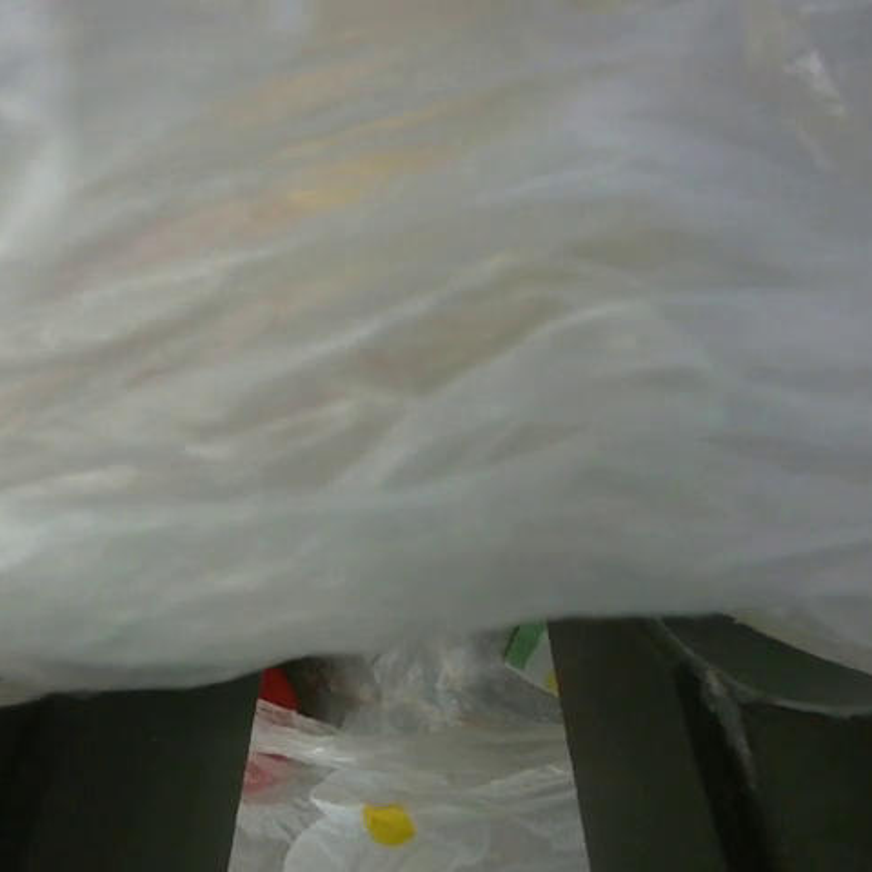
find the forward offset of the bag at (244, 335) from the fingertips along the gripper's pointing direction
4.0 centimetres from the fingertips.
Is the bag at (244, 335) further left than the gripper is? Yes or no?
yes
